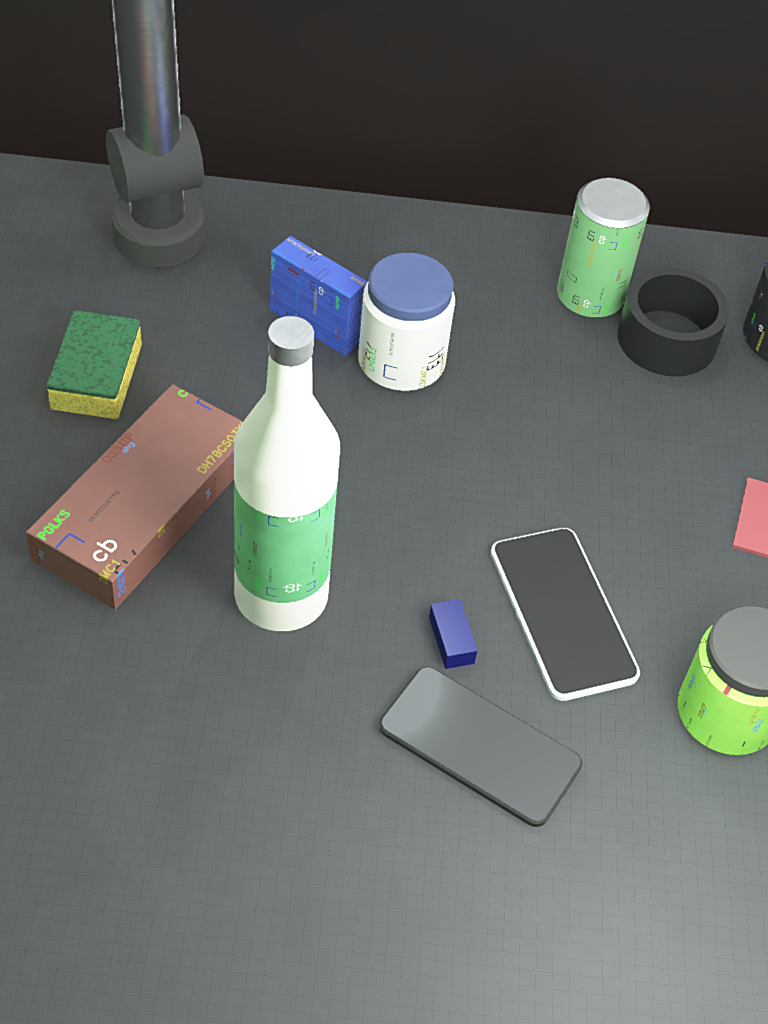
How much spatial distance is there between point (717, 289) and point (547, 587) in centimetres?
36.7

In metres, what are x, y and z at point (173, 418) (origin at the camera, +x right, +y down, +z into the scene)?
(-0.178, -0.079, 1.316)

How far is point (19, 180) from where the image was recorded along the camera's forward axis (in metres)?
1.543

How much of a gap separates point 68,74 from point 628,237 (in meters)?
0.718

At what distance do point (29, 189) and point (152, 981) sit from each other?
820mm

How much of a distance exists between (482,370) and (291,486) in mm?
388

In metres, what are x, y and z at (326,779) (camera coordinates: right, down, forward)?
(-0.043, 0.200, 1.163)

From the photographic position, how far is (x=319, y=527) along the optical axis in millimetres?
1150

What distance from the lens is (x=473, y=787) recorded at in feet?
3.807

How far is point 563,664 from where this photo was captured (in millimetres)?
1231

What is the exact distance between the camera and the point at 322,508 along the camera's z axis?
1.134 meters

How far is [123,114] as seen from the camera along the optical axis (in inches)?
54.42

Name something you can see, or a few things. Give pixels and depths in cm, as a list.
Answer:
- bottle [285, 490]: 109.8 cm
- box [317, 294]: 139.6 cm

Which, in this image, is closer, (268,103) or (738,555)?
(738,555)

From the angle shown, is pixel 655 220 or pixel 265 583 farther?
pixel 655 220

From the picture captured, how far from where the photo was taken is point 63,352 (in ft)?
4.470

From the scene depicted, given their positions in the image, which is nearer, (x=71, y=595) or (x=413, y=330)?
(x=71, y=595)

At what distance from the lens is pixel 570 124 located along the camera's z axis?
5.747 ft
